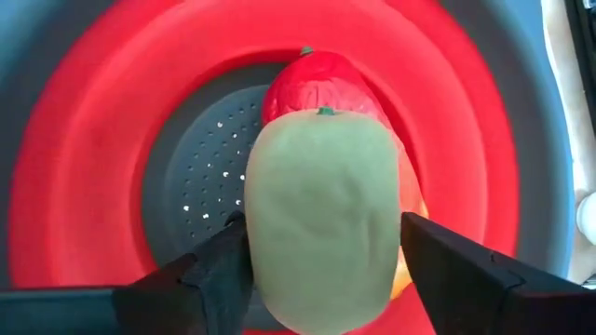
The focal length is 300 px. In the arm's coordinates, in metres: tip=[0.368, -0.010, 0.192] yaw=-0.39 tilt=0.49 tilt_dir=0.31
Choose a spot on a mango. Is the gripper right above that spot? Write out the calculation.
Mango: pixel (320, 79)
Going straight down, the gripper lands at: (328, 222)
Gap right in the picture ≈ 0.004 m
Gap up in the picture ≈ 0.054 m
Picture right, in the arm's axes = (cos(yaw), sin(yaw)) = (cos(-0.39), sin(-0.39)) = (0.925, -0.380)
Picture up, in the arm's axes = (-sin(yaw), cos(yaw)) = (0.380, 0.925)
Move = gap right · picture right + gap up · picture up = 0.004 · (0.925, -0.380) + 0.054 · (0.380, 0.925) = (0.024, 0.048) m
Target = tip + move = (0.368, -0.010) + (0.024, 0.048) = (0.392, 0.038) m
Length of the move = √(0.024² + 0.048²) = 0.054 m
Lined up (within 0.02 m)? 0.054 ≥ 0.02, so no
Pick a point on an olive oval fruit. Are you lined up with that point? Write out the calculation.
Olive oval fruit: pixel (320, 219)
Going straight down, the gripper lands at: (328, 222)
Gap right in the picture ≈ -0.013 m
Gap up in the picture ≈ 0.006 m
Picture right, in the arm's axes = (cos(yaw), sin(yaw)) = (cos(-0.39), sin(-0.39)) = (0.925, -0.380)
Picture up, in the arm's axes = (-sin(yaw), cos(yaw)) = (0.380, 0.925)
Move = gap right · picture right + gap up · picture up = -0.013 · (0.925, -0.380) + 0.006 · (0.380, 0.925) = (-0.010, 0.010) m
Target = tip + move = (0.368, -0.010) + (-0.010, 0.010) = (0.358, 0.000) m
Length of the move = √((-0.010)² + 0.010²) = 0.014 m
Lined up (within 0.02 m)? 0.014 < 0.02, so yes
